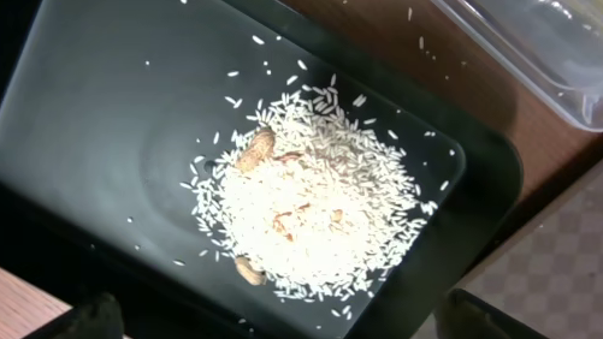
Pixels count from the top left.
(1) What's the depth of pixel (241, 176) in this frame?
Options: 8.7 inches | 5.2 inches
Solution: 8.7 inches
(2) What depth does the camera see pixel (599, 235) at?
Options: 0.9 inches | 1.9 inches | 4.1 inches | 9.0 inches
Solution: 9.0 inches
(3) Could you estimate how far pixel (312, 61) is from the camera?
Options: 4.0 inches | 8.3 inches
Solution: 8.3 inches
